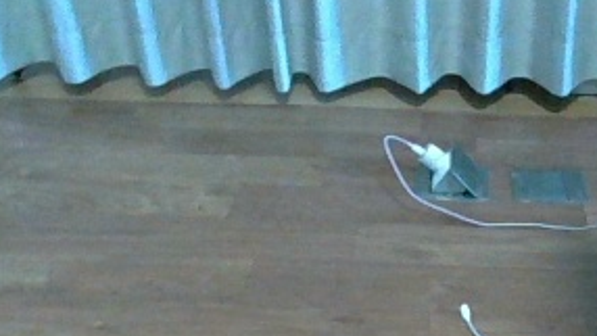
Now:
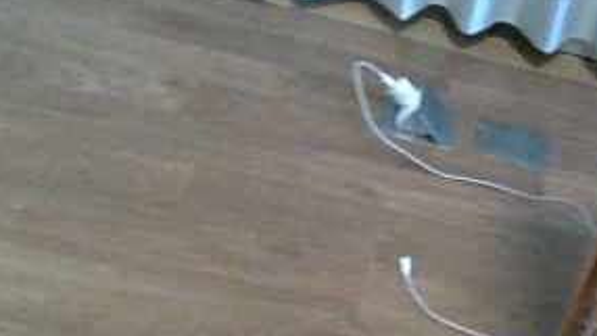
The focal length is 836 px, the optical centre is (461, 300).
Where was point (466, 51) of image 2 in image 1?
[486, 111]
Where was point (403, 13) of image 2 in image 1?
[421, 87]
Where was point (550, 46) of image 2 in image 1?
[565, 90]
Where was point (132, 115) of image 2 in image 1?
[187, 226]
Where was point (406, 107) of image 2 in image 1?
[439, 170]
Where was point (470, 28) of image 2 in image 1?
[485, 88]
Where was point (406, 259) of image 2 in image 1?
[464, 307]
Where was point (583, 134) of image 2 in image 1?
out of view
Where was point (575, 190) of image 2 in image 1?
out of view
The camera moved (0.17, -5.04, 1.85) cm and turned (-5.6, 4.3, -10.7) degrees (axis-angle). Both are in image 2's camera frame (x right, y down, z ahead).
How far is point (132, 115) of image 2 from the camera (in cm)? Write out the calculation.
Same point in image 1: (187, 226)
Lens distortion: small
Corrected for the turn = (187, 226) rotated by (5.6, -4.3, 10.7) degrees = (138, 82)
Shift in y = 82 - 115 = -33 px
Pixels from centre = 82 - 300 = -218 px
Depth = (focal length * move down - pixels from centre * move ahead) / shift = (836 * (-5.04) - (-218) * 1.85) / (-33) = (-4213.44 - (-403.3)) / (-33) = -3810.14 / (-33) = 115.5 cm
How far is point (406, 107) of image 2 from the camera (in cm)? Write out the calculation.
Same point in image 1: (439, 170)
Lens distortion: small
Corrected for the turn = (439, 170) rotated by (5.6, -4.3, 10.7) degrees = (408, 77)
Shift in y = 77 - 107 = -30 px
Pixels from centre = 77 - 300 = -223 px
Depth = (focal length * move down - pixels from centre * move ahead) / shift = (836 * (-5.04) - (-223) * 1.85) / (-30) = (-4213.44 - (-412.55)) / (-30) = -3800.89 / (-30) = 126.7 cm
